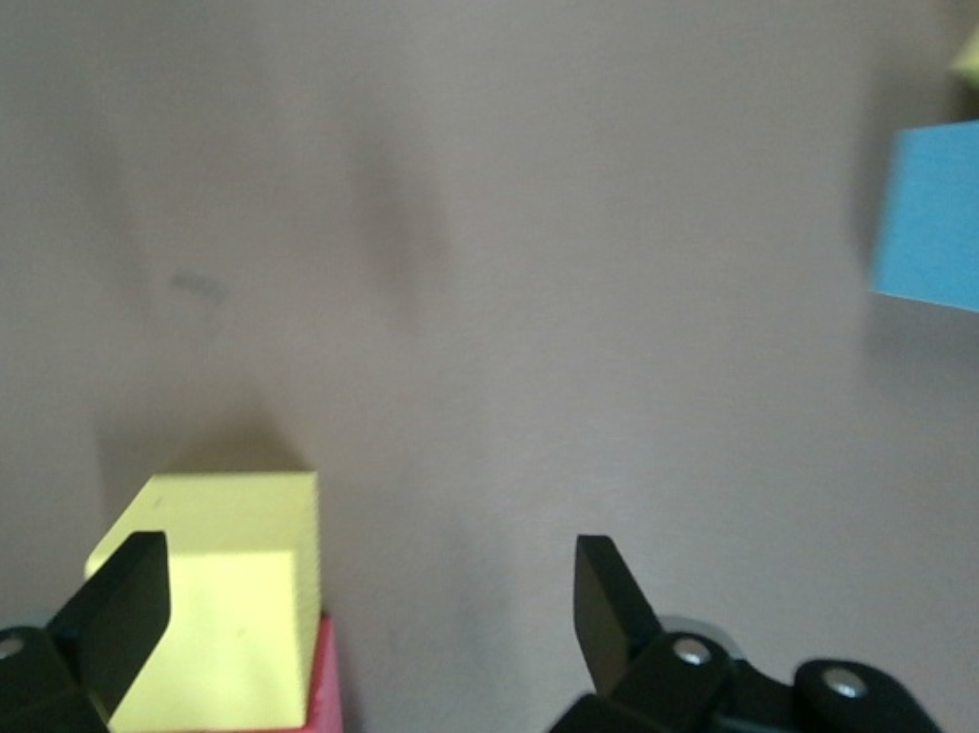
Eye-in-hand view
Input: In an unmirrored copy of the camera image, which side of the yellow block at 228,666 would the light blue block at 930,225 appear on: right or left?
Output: Right.
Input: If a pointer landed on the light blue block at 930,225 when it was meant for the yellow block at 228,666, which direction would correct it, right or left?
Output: Left.
